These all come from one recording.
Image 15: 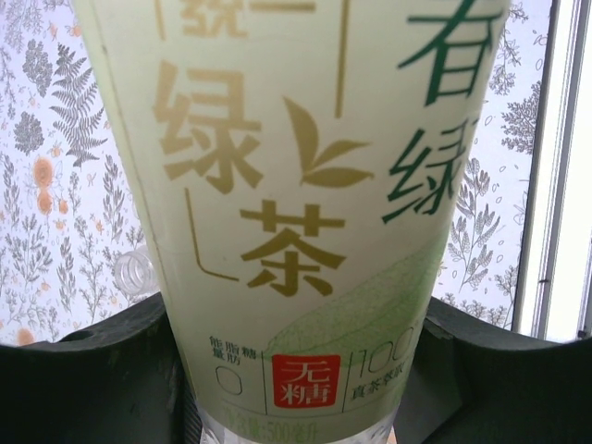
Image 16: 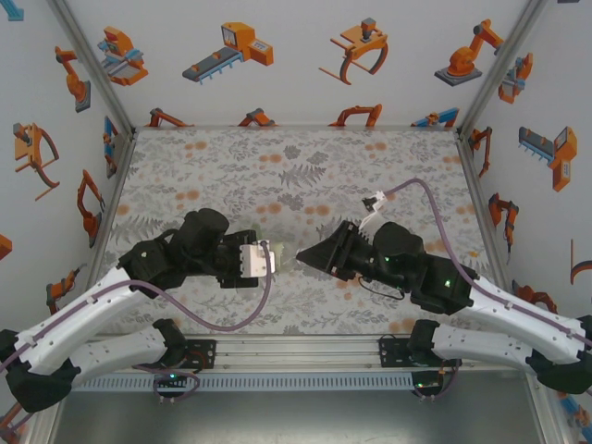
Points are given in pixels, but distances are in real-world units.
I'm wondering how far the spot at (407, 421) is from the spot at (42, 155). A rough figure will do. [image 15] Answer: 561 millimetres
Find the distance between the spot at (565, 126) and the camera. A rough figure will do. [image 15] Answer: 270 millimetres
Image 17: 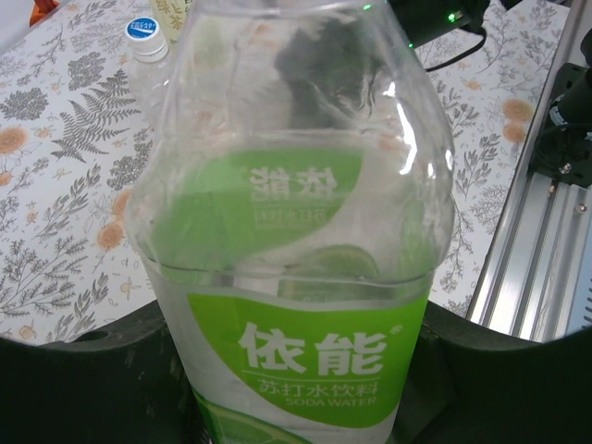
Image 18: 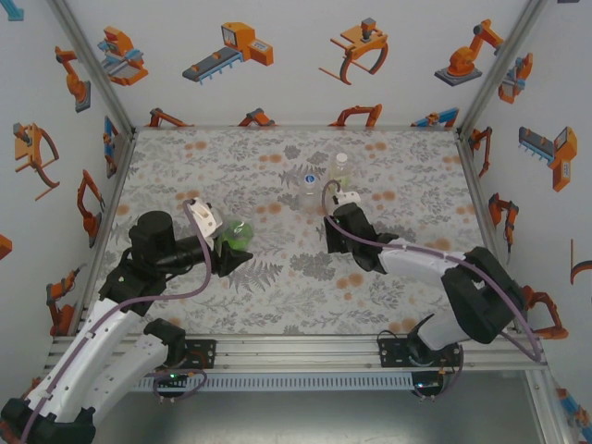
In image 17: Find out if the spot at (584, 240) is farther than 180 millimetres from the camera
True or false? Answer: True
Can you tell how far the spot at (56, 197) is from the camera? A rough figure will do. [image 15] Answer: 490 millimetres
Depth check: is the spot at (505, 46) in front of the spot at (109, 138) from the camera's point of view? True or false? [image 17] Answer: False
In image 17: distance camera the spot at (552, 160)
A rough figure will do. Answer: 433 millimetres
